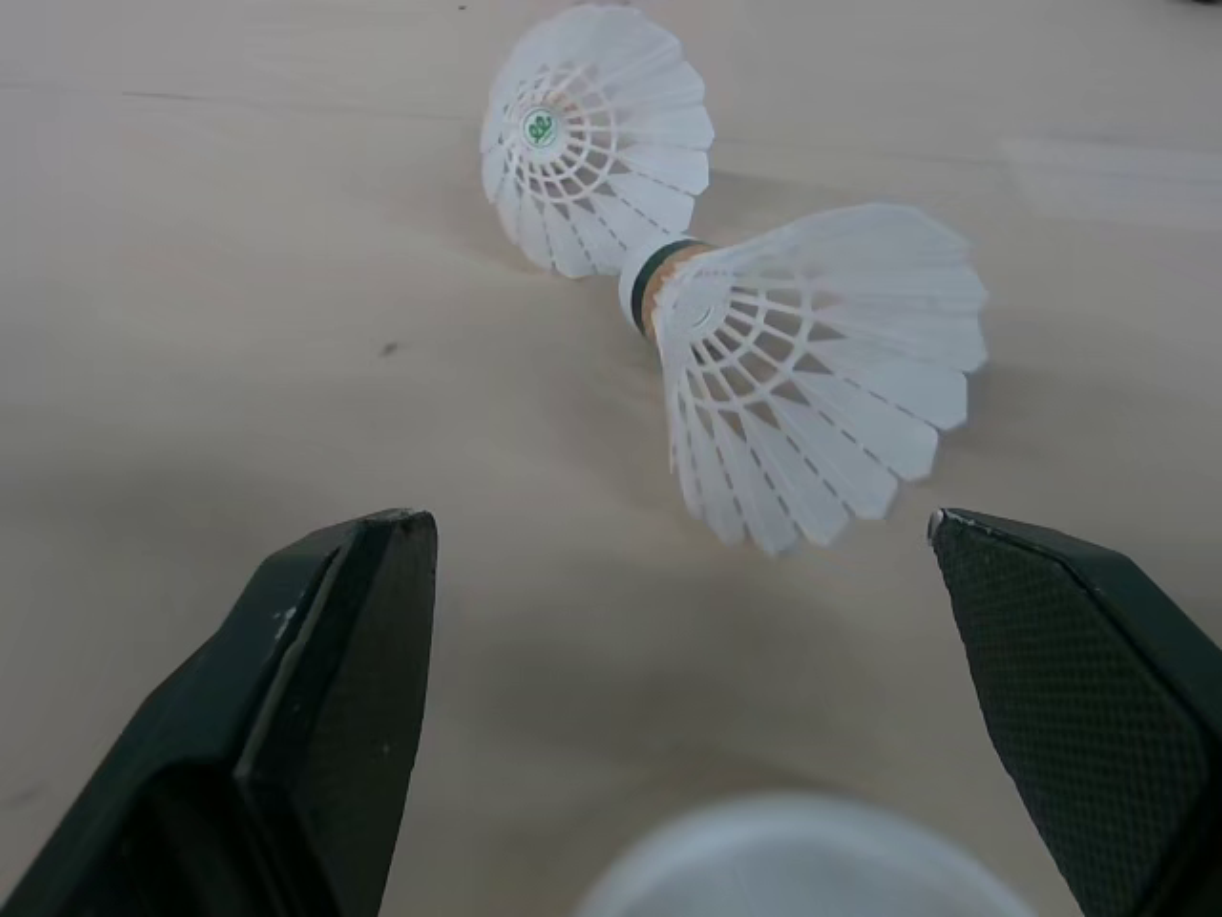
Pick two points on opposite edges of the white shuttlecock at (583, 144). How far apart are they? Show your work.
Real size ≈ 6.0 cm
Edge pixels: (491, 200), (698, 76)
Apparent size = √((698 - 491)² + (200 - 76)²) = 241 px
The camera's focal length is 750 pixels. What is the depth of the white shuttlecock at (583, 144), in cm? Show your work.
Depth = focal length · real size / apparent size = 750 · 6.0 / 241 = 18.7 cm
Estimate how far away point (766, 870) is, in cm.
9.0
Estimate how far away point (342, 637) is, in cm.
6.5
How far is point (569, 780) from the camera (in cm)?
9.6
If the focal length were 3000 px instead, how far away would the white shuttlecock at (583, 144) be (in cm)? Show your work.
Depth = focal length · real size / apparent size = 3000 · 6.0 / 241 = 74.7 cm
